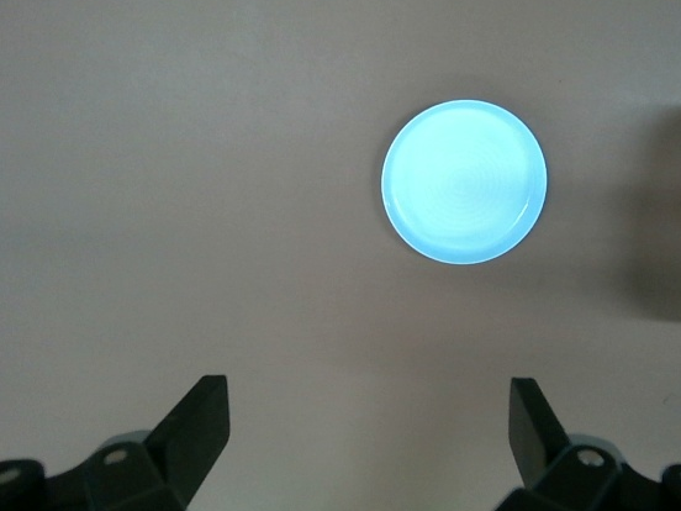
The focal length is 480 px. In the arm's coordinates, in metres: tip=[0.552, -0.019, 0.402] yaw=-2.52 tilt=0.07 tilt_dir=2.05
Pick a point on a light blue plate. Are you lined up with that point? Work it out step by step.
Light blue plate: pixel (464, 175)
Going straight down, the gripper lands at: (393, 225)
Offset right in the picture ≈ 0.083 m
Offset up in the picture ≈ 0.055 m
Picture right, in the arm's axes = (cos(yaw), sin(yaw)) = (cos(-2.52), sin(-2.52)) = (-0.813, -0.582)
Picture up, in the arm's axes = (-sin(yaw), cos(yaw)) = (0.582, -0.813)
Move = offset right × picture right + offset up × picture up = 0.083 × (-0.813, -0.582) + 0.055 × (0.582, -0.813) = (-0.035, -0.093) m
Target = tip + move = (0.552, -0.019) + (-0.035, -0.093) = (0.517, -0.112) m
Length of the move = √((-0.035)² + (-0.093)²) = 0.099 m
Lined up (within 0.02 m)? 0.099 ≥ 0.02, so no
